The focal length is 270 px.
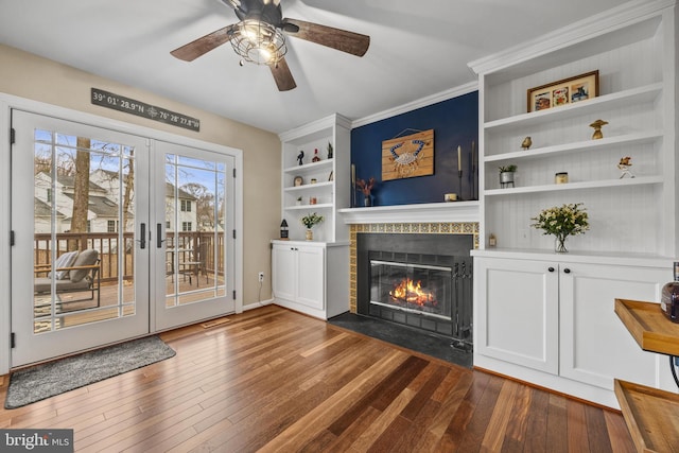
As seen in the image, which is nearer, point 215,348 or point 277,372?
point 277,372

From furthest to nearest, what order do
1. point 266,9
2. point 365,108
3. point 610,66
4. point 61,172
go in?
point 365,108, point 61,172, point 610,66, point 266,9

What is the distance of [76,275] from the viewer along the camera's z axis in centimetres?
252

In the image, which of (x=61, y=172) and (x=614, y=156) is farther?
(x=61, y=172)

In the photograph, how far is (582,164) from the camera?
7.12ft

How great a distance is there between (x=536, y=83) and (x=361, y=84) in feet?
5.05

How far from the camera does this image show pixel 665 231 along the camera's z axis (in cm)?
170

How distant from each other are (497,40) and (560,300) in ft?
6.52

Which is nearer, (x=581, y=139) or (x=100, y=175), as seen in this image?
(x=581, y=139)

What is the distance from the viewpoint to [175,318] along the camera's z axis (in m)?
3.12

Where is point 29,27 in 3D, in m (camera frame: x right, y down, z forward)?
(-2.23, -1.43, 1.97)

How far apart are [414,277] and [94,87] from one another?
12.4 ft

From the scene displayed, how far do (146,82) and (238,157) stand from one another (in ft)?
4.02

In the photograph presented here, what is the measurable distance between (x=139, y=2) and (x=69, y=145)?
155 centimetres

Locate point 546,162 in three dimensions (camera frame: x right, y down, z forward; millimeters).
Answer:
(1766, -542, 2334)

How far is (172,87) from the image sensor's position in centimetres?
281

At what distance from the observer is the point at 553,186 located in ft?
6.71

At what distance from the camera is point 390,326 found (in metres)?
3.21

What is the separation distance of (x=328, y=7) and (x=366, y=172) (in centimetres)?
202

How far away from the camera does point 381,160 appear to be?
11.4 feet

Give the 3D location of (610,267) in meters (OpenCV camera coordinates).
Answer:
(1.74, 0.27, 1.76)

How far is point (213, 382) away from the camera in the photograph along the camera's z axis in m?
2.06

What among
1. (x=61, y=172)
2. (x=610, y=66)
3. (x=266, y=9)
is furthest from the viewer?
(x=61, y=172)
